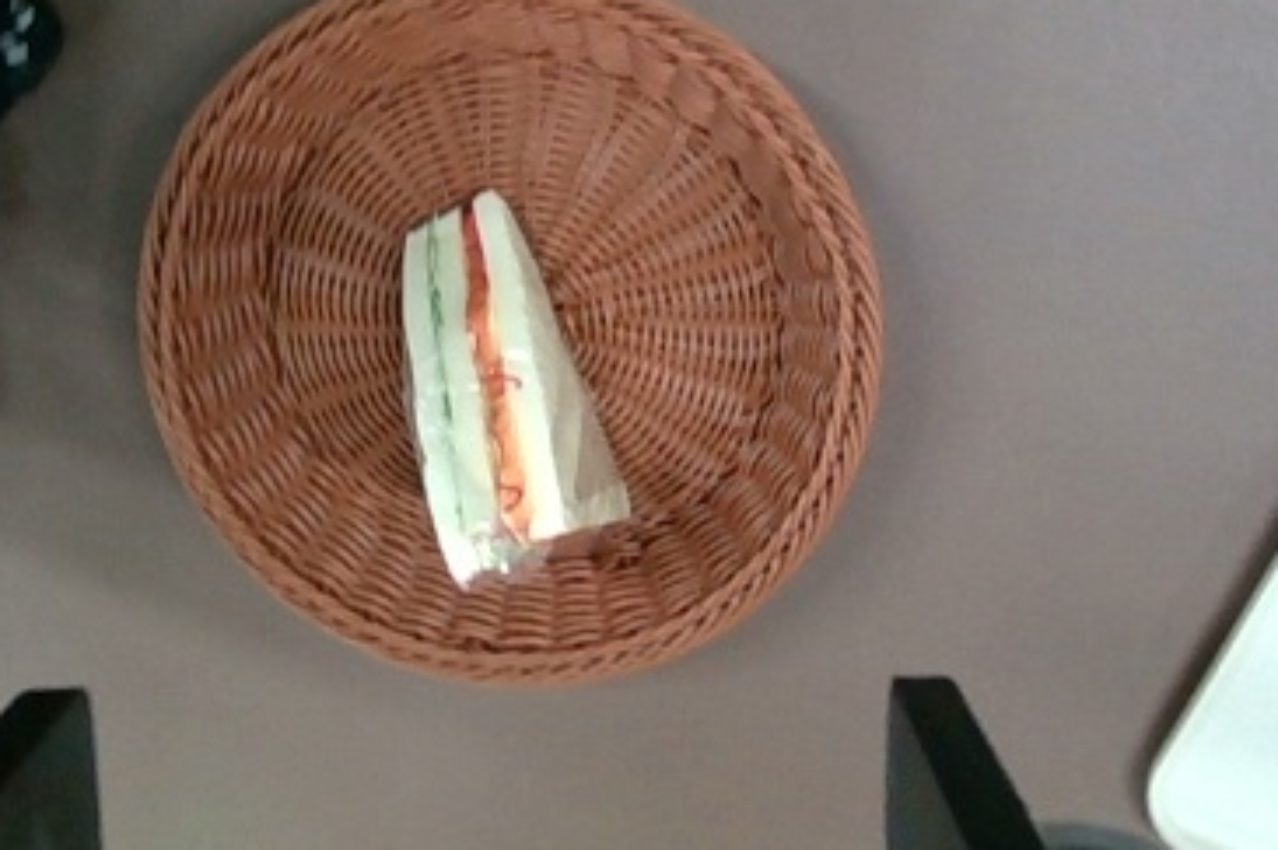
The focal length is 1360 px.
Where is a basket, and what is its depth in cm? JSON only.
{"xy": [239, 445], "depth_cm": 56.5}
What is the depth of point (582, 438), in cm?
52.4
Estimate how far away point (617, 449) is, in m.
0.574
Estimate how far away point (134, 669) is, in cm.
63.8
